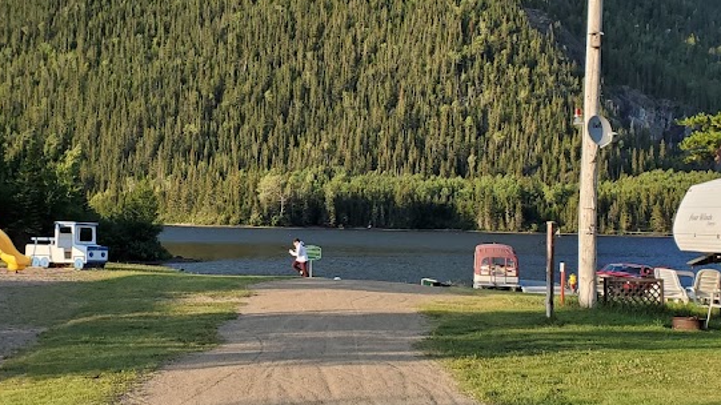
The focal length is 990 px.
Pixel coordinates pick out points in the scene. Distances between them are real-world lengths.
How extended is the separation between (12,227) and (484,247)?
28529 mm

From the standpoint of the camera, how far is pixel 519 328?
57.0 feet

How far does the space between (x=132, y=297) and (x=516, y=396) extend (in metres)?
15.5

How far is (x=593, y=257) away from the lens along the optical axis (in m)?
19.7

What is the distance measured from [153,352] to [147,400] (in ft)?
12.5

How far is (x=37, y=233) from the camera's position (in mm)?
55228

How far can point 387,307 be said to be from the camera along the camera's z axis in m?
21.9

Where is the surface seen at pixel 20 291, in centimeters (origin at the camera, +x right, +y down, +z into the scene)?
(-929, 242, 2712)

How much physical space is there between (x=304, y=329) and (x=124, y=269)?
934 inches

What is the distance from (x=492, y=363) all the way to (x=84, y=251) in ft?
93.9

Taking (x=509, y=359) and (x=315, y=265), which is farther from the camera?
(x=315, y=265)

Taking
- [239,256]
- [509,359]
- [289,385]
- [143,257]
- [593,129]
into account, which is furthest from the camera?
[239,256]

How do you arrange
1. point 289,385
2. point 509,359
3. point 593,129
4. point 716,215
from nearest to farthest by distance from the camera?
point 289,385 → point 509,359 → point 593,129 → point 716,215

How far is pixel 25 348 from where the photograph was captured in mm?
15292

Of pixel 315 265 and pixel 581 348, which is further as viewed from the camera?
pixel 315 265

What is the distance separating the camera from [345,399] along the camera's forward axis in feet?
34.3

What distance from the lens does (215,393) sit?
1080 centimetres

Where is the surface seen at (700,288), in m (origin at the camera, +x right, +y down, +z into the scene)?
(8.55, 2.16, 24.84)

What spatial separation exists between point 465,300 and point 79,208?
40.7 m

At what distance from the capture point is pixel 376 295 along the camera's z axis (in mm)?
25291

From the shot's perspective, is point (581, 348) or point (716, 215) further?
point (716, 215)

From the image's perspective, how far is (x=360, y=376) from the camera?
1196 centimetres

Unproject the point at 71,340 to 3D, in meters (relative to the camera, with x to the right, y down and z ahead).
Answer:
(-4.66, 2.22, 15.99)
